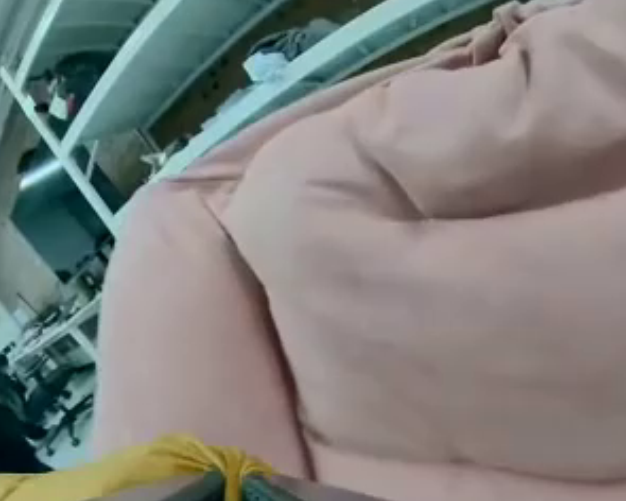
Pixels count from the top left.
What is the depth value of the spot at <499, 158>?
121 mm
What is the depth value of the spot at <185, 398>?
185 mm
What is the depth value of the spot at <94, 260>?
1938 mm
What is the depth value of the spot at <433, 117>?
141 mm
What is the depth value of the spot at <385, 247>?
148 mm
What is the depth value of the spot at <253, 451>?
185 mm
